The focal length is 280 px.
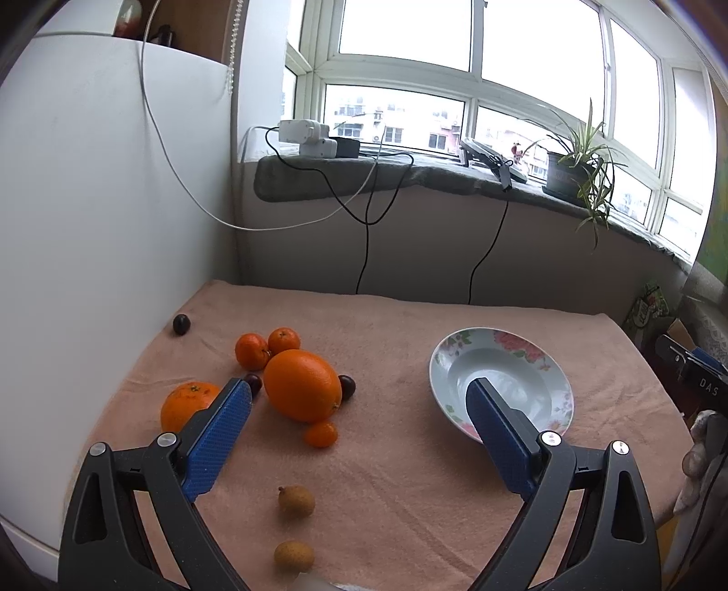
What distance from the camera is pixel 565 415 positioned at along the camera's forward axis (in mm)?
219

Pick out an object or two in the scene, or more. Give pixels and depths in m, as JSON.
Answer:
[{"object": "large orange", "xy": [303, 385], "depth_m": 0.225}, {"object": "empty plate", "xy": [552, 364], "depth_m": 0.281}]

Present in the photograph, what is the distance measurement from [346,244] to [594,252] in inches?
24.38

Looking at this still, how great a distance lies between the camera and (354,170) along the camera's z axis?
46.2 centimetres

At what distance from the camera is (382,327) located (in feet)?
1.220

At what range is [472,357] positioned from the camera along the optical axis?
12.34 inches

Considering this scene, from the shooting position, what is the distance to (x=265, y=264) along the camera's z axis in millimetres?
567

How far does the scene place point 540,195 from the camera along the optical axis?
1.524ft

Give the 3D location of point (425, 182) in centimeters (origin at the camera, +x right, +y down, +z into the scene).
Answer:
(12.0, -21.6, 46.3)

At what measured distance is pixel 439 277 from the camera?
0.553 meters

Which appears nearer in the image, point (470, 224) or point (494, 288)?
point (470, 224)

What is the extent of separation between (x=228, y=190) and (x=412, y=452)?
0.523m

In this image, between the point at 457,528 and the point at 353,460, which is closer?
the point at 457,528

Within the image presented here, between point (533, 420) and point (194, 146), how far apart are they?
571 mm

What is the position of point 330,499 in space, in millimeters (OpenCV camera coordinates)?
(-23, 157, 181)

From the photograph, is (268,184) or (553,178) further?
(553,178)

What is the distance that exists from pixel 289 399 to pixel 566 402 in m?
0.292

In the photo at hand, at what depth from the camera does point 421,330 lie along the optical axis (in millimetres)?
375
